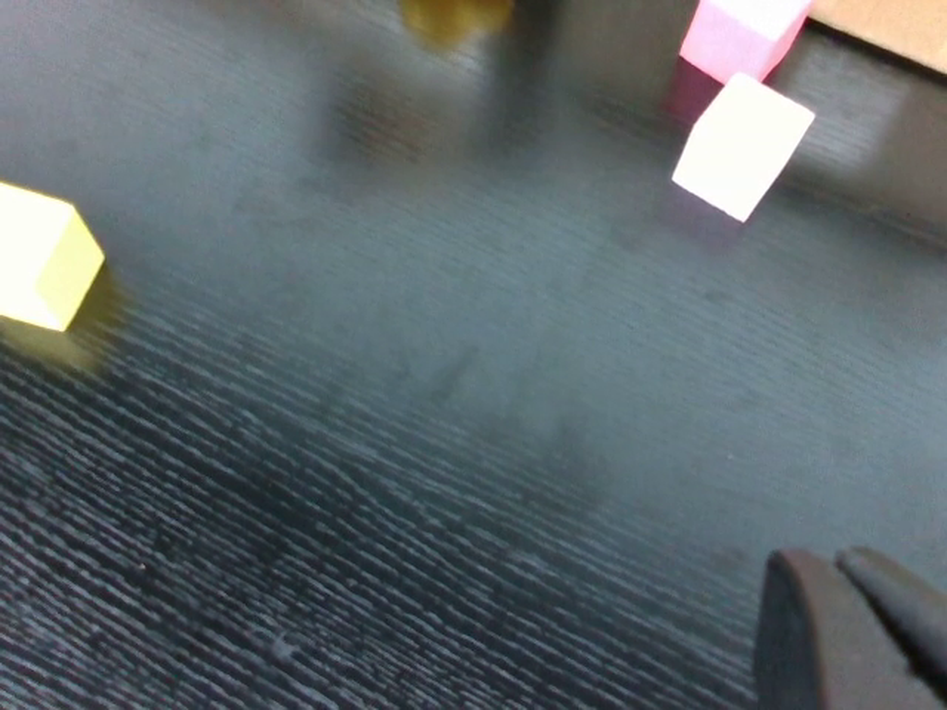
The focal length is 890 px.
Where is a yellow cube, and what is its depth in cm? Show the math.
Pixel: (40, 259)
Opposite edges: (52, 197), (52, 329)
Size in pixels = 329 - 197 = 132 px
Physical size ≈ 4.8 cm
Depth = focal length * physical size / size in pixels = 890 * 4.8 / 132 = 32.4 cm
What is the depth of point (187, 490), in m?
0.32
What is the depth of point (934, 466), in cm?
34.6
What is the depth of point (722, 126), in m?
0.37
